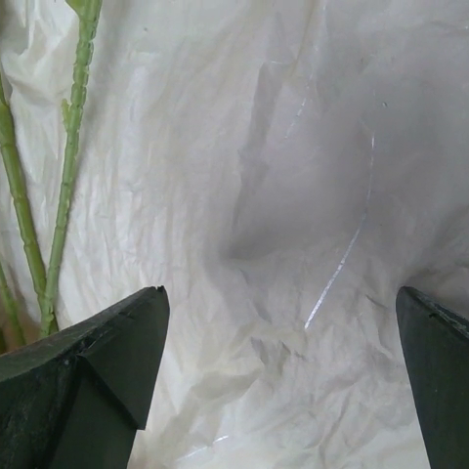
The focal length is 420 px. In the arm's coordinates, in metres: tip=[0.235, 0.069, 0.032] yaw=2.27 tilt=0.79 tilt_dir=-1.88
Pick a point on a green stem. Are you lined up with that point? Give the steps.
Green stem: pixel (72, 112)
Going straight down, the gripper lands at: (304, 279)
Offset right in the picture ≈ -0.119 m
Offset up in the picture ≈ 0.066 m
Picture right, in the arm's axes = (cos(yaw), sin(yaw)) = (cos(2.27), sin(2.27)) = (-0.644, 0.765)
Picture up, in the arm's axes = (-sin(yaw), cos(yaw)) = (-0.765, -0.644)
Move = offset right × picture right + offset up × picture up = -0.119 × (-0.644, 0.765) + 0.066 × (-0.765, -0.644) = (0.026, -0.134) m
Goal = tip + move = (0.235, 0.069) + (0.026, -0.134) = (0.261, -0.065) m
Length of the move = √(0.026² + (-0.134)²) = 0.136 m
Lined up (within 0.02 m)? 0.136 ≥ 0.02, so no
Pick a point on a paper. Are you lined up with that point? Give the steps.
Paper: pixel (346, 149)
Going straight down, the gripper lands at: (304, 279)
Offset right in the picture ≈ 0.016 m
Offset up in the picture ≈ 0.050 m
Picture right, in the arm's axes = (cos(yaw), sin(yaw)) = (cos(2.27), sin(2.27)) = (-0.644, 0.765)
Picture up, in the arm's axes = (-sin(yaw), cos(yaw)) = (-0.765, -0.644)
Move = offset right × picture right + offset up × picture up = 0.016 × (-0.644, 0.765) + 0.050 × (-0.765, -0.644) = (-0.049, -0.020) m
Goal = tip + move = (0.235, 0.069) + (-0.049, -0.020) = (0.186, 0.049) m
Length of the move = √((-0.049)² + (-0.020)²) = 0.053 m
Lined up (within 0.02 m)? 0.053 ≥ 0.02, so no
